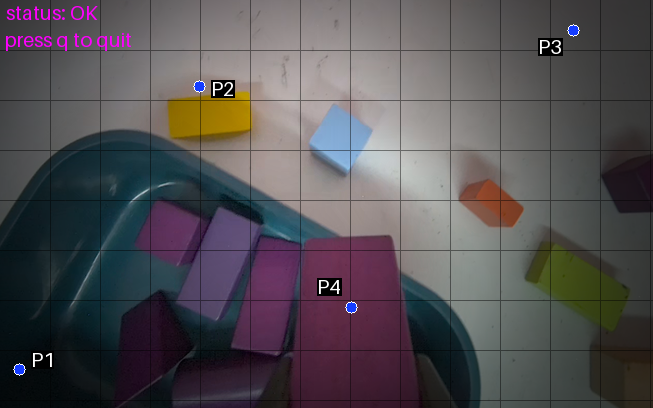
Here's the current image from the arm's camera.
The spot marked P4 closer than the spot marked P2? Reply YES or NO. YES
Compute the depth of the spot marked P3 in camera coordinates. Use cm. 24.9
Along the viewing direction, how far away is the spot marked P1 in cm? 21.2
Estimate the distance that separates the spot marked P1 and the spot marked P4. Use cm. 22.0
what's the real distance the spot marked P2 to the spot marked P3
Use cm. 28.4
